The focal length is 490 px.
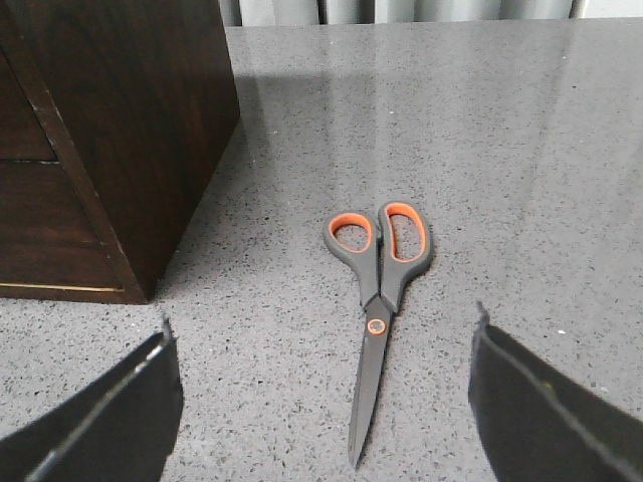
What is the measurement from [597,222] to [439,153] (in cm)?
13.9

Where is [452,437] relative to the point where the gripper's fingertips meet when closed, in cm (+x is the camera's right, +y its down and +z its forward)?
(6.4, 7.3, 13.4)

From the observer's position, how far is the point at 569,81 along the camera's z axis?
515mm

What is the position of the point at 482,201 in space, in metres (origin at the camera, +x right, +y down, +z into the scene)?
(0.123, -0.023, 0.385)

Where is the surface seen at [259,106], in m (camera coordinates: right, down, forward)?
(-0.070, -0.131, 0.523)

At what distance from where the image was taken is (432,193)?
1.303 feet

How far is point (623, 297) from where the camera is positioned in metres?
0.31

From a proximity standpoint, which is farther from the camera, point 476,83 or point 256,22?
point 256,22

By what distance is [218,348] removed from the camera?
0.30 metres

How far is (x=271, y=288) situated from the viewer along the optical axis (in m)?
0.33

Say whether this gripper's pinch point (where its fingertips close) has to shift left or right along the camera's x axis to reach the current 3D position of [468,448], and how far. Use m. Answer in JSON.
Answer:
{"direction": "right", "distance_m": 0.071}

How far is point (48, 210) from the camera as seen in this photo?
27.4 cm

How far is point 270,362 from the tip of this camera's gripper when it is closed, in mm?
182

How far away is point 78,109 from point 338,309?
0.18 m

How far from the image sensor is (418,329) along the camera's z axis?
300 mm

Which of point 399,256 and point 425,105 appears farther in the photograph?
point 425,105

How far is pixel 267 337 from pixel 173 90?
18.3 cm

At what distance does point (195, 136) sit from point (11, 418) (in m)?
0.22

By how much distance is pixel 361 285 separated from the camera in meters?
0.32

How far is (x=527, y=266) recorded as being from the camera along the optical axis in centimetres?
33.2

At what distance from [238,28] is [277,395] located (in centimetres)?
56.6

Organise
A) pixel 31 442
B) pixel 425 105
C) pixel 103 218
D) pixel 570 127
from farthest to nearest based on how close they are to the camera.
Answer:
pixel 425 105, pixel 570 127, pixel 103 218, pixel 31 442

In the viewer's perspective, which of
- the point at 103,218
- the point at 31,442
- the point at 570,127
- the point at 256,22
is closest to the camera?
the point at 31,442

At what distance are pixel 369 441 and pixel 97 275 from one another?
193mm

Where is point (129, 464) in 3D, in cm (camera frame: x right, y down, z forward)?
(-3.2, 3.9, 8.2)

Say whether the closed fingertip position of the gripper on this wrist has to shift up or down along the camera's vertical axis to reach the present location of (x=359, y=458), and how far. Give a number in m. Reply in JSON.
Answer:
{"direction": "down", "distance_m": 0.082}

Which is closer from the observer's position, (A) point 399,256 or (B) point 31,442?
(B) point 31,442
